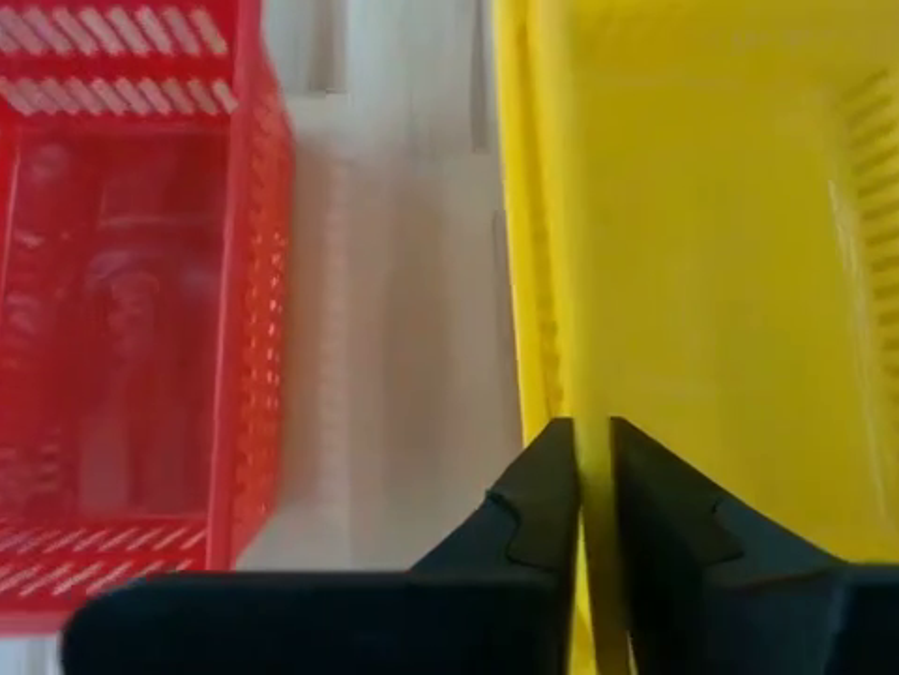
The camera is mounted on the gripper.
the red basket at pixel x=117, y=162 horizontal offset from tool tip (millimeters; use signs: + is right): -146
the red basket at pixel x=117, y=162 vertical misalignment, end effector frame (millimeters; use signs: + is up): 44
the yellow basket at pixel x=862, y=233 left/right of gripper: right
